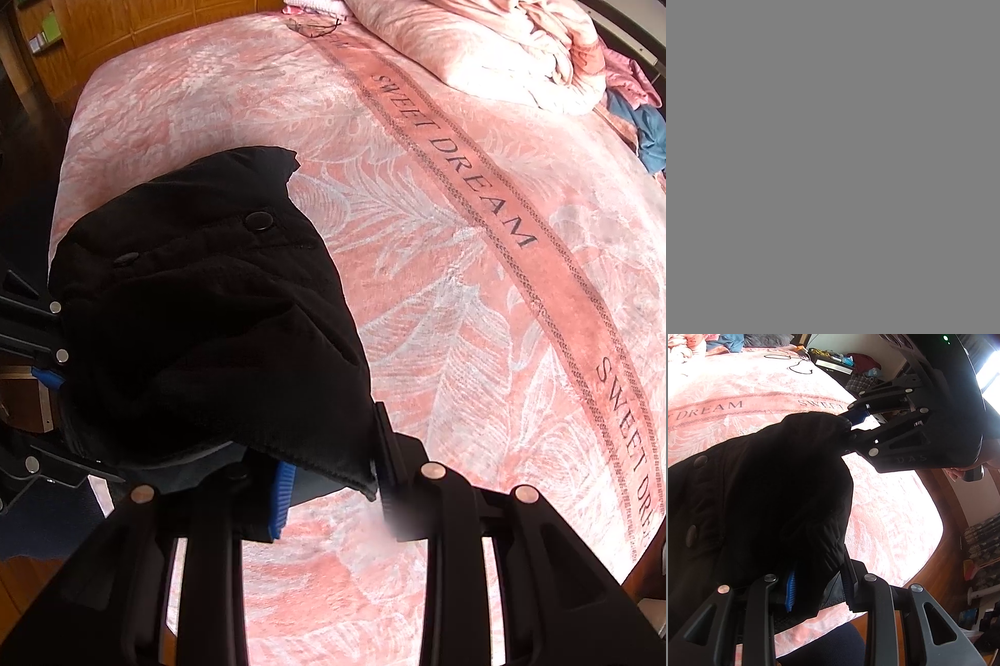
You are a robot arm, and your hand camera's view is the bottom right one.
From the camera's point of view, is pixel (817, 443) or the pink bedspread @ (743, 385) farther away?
The pink bedspread @ (743, 385)
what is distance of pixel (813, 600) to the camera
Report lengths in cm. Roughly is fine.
About 9 centimeters
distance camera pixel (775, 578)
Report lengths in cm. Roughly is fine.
About 7 centimeters
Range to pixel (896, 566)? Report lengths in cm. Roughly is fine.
About 27 centimeters
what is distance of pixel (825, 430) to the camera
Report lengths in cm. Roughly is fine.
About 11 centimeters
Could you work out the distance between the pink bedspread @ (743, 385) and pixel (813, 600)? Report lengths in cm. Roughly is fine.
About 62 centimeters
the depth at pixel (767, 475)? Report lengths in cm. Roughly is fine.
About 11 centimeters
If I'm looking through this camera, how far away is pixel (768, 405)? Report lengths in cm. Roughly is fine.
About 35 centimeters
